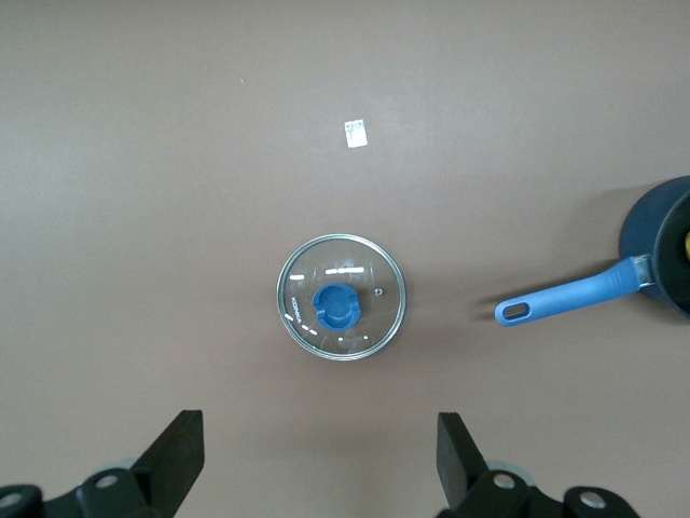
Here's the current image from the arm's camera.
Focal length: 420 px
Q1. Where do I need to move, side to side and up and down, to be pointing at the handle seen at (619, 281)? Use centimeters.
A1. 29.4 cm right, 2.0 cm up

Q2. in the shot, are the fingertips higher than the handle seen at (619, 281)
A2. no

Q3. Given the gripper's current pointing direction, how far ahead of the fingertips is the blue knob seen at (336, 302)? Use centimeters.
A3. ~35.7 cm

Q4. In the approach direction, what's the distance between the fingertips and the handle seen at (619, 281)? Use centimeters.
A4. ~27.4 cm

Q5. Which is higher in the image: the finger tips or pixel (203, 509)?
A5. the finger tips

